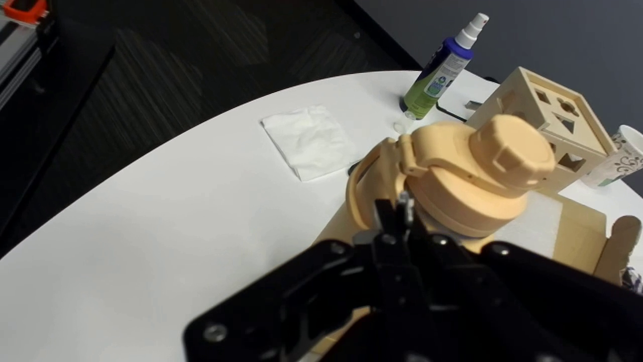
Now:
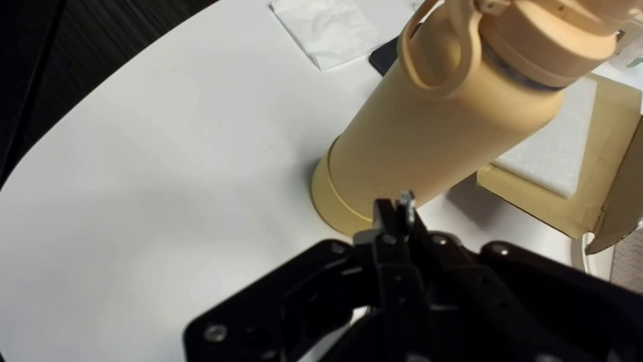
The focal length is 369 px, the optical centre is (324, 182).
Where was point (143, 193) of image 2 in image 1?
[110, 299]
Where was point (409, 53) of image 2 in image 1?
[353, 196]
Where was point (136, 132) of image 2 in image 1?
[116, 237]
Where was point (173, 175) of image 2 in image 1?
[143, 280]
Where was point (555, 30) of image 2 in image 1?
[466, 195]
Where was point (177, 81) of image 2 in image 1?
[164, 188]
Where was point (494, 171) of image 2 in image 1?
hidden
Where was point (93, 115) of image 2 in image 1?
[78, 219]
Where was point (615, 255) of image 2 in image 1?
out of view
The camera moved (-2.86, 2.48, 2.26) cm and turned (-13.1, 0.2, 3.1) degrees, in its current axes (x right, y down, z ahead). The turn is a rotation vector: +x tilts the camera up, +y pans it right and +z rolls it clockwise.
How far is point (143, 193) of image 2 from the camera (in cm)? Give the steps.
Match in image 1: (110, 299)
Lens distortion: small
Without the rotation = (110, 299) rotated by (13.1, -0.2, -3.1) degrees = (123, 222)
Disparity in y = 222 − 193 = 29 px
Pixels from centre = 222 − 182 = 40 px
Depth = (focal length × move down − pixels from centre × move ahead) ÷ disparity = (369 × 2.48 − 40 × 2.26) ÷ 29 = (915.12 − 90.4) ÷ 29 = 824.72 ÷ 29 = 28.4 cm
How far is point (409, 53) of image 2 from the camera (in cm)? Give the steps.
Match in image 1: (353, 196)
Lens distortion: small
Without the rotation = (353, 196) rotated by (13.1, -0.2, -3.1) degrees = (351, 109)
Disparity in x = 351 − 409 = -58 px
Pixels from centre = 351 − 324 = 27 px
Depth = (focal length × move right − pixels from centre × move ahead) ÷ disparity = (369 × (-2.86) − 27 × 2.26) ÷ (-58) = (-1055.34 − 61.02) ÷ (-58) = -1116.36 ÷ (-58) = 19.2 cm
